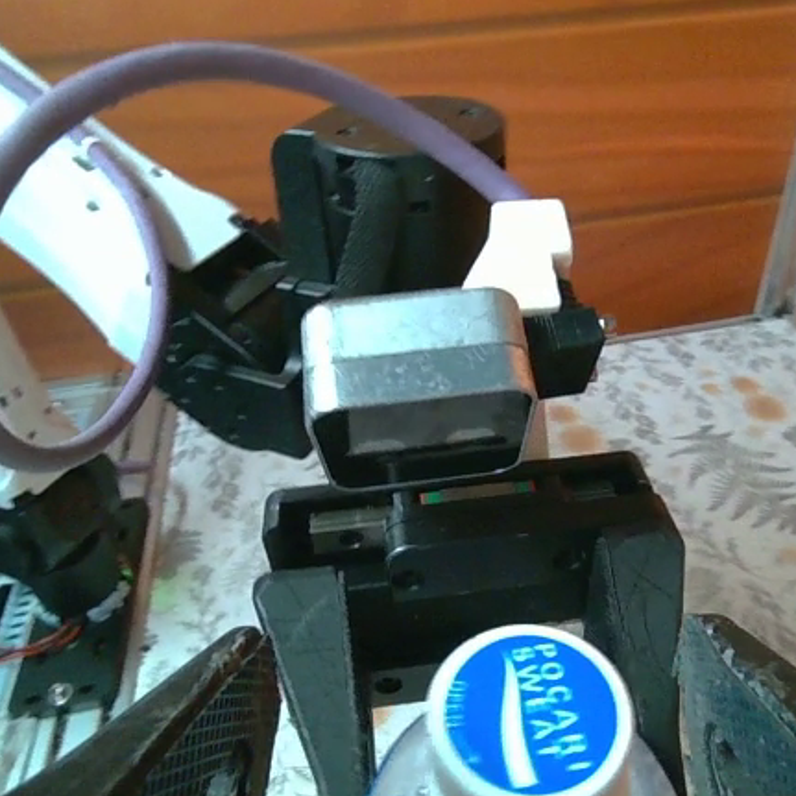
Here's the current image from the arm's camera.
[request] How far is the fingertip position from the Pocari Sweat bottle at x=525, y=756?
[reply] About 1.5 cm from the Pocari Sweat bottle at x=525, y=756.
